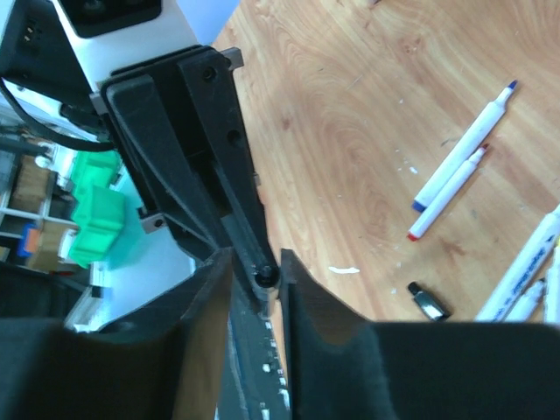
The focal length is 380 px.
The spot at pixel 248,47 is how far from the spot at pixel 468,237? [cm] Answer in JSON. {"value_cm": 46.6}
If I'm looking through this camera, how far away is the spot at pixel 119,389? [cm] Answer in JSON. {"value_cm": 4.0}
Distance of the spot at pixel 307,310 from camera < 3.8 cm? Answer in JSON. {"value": false}
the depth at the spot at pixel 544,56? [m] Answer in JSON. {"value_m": 0.258}
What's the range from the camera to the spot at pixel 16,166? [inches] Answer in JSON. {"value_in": 149.0}
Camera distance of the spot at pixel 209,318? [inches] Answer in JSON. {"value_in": 3.1}
